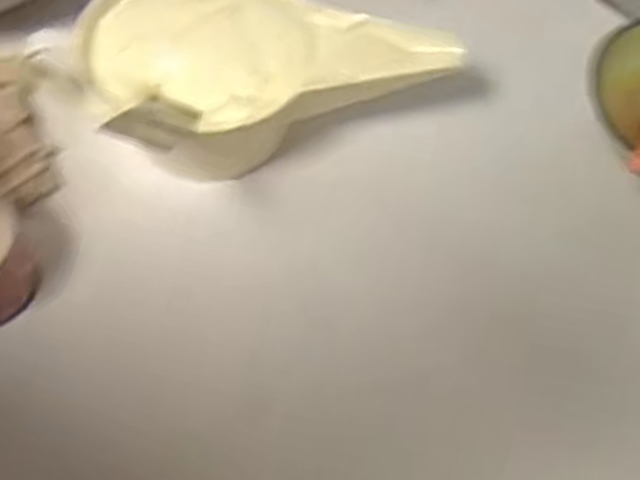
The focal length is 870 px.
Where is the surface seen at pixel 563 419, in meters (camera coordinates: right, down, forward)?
(0.191, 0.139, 0.660)

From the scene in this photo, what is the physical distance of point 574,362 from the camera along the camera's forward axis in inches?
26.77

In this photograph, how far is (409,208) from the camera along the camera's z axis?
2.410ft

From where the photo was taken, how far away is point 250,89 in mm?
673

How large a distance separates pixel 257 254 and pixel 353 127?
148 mm

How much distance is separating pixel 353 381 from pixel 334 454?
5.8 cm

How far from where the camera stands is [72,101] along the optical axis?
0.749 meters

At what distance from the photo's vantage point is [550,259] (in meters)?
0.715

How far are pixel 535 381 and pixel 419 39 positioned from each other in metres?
0.293

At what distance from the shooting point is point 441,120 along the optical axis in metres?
0.778

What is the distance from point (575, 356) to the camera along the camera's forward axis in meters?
0.682

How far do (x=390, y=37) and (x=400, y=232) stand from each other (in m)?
0.162

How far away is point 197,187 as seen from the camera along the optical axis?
0.737m

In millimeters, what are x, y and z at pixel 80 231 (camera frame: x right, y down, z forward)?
(-188, -8, 716)

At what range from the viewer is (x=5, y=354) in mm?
678

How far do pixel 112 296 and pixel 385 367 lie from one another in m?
0.221

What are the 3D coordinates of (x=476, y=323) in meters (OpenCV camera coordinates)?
(0.129, 0.067, 0.696)

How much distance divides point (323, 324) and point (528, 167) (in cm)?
22.8
